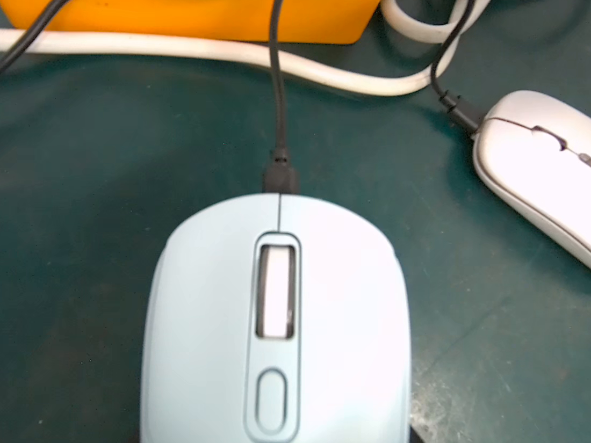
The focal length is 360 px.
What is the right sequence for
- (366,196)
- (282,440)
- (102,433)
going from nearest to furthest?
1. (282,440)
2. (102,433)
3. (366,196)

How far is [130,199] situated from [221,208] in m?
0.073

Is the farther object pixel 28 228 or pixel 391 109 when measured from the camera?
pixel 391 109

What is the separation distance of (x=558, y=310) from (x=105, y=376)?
19.8 cm

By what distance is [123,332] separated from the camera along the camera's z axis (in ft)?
0.414

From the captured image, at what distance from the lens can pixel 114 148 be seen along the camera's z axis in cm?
14.0

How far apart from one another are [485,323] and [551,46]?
154mm

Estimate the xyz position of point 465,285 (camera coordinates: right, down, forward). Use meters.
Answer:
(0.076, 0.027, 0.167)

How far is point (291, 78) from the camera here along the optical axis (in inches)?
6.63

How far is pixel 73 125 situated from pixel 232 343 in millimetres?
117

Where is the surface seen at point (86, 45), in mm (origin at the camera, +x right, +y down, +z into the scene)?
(-83, -65, 139)

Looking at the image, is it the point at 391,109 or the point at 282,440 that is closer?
the point at 282,440

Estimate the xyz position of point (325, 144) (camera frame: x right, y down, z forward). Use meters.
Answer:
(0.013, -0.032, 0.165)

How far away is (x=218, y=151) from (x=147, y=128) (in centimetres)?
3.0

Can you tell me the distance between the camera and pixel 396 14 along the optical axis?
179 millimetres

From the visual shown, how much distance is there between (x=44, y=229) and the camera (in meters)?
0.127

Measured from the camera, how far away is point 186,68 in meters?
0.156

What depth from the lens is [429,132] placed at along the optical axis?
0.181 metres

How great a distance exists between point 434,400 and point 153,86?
0.557ft

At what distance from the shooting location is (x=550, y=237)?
186 millimetres

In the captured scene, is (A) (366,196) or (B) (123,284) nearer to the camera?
(B) (123,284)

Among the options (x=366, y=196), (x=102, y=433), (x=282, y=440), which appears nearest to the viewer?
(x=282, y=440)

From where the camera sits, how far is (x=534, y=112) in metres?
0.176
